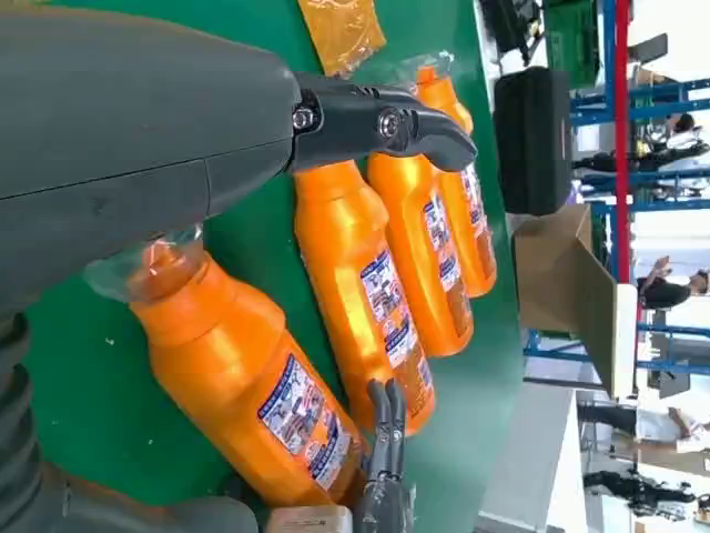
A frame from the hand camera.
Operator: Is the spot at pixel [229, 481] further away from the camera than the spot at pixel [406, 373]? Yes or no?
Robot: no
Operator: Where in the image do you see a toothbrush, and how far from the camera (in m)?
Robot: I don't see the toothbrush anywhere in the frame.
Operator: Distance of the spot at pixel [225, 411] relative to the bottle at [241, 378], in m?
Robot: 0.02 metres
